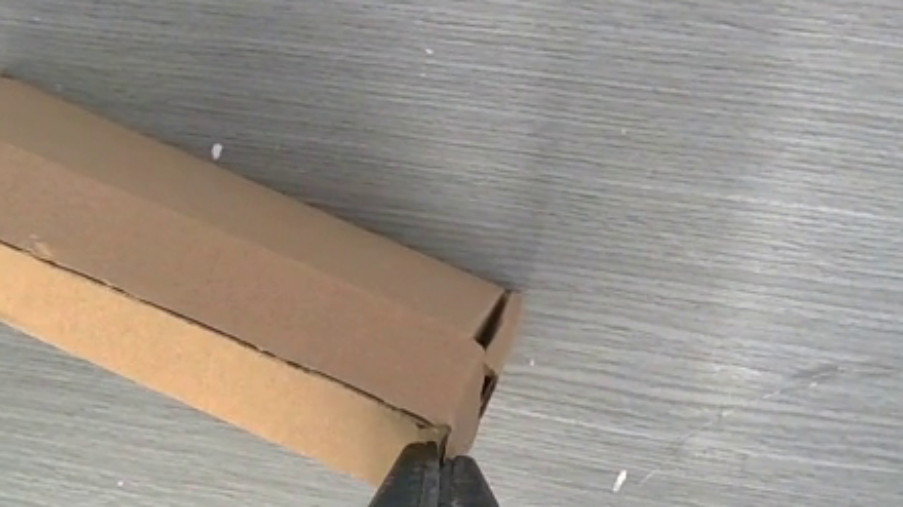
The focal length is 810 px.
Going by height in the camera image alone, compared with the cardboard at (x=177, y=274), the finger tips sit lower.
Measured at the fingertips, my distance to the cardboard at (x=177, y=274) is 6.8 centimetres.
